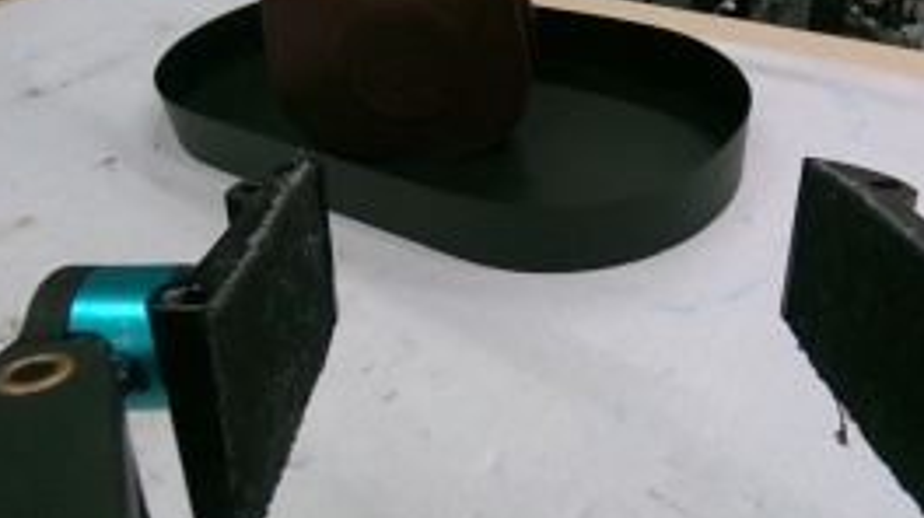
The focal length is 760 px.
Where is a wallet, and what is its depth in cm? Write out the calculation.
Location: (400, 29)
Opposite edges: (267, 56), (533, 56)
Apparent size = 533 − 267 = 266 px
True size ≈ 10.8 cm
Depth = focal length × true size ÷ apparent size = 760 × 10.8 ÷ 266 = 30.9 cm
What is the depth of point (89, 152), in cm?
37.8
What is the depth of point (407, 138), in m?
0.328
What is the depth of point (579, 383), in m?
0.230
